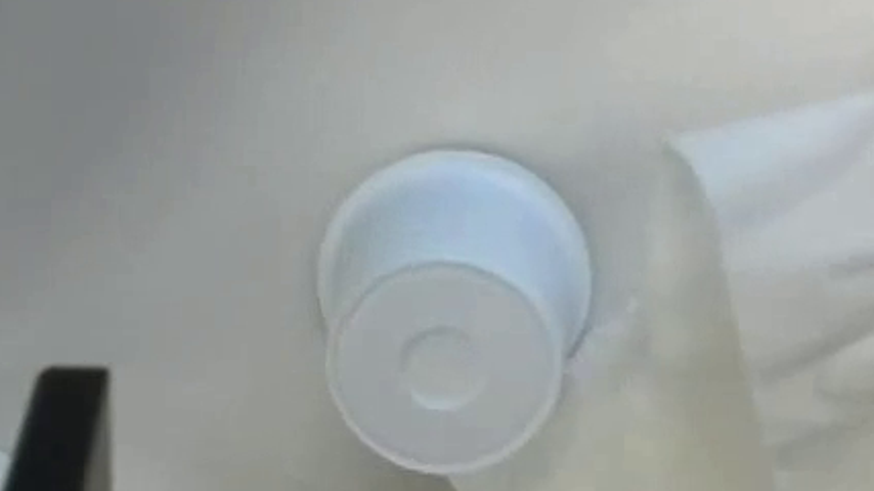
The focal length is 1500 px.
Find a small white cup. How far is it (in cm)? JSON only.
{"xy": [455, 244], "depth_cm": 24.3}
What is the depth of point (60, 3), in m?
0.277
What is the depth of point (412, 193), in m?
0.263
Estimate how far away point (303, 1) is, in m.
0.270
